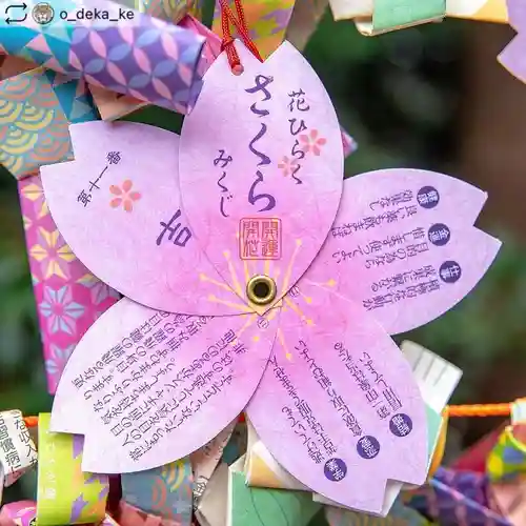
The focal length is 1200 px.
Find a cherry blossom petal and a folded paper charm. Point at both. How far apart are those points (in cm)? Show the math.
Cherry blossom petal: at (169, 386), depth ~ 33.6 cm
Folded paper charm: at (257, 285), depth ~ 34.2 cm
Gap across the image ~ 3.7 cm
Depth gap = 34.2 - 33.6 = 0.6 cm
Total distance = sqrt(gap across the image**2 + depth gap**2) = sqrt(3.7**2 + 0.6**2) = 3.7 cm
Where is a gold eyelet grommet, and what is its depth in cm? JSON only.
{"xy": [261, 289], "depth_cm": 34.3}
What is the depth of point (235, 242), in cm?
33.9
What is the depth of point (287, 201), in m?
0.339
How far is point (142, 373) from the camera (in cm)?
33.6
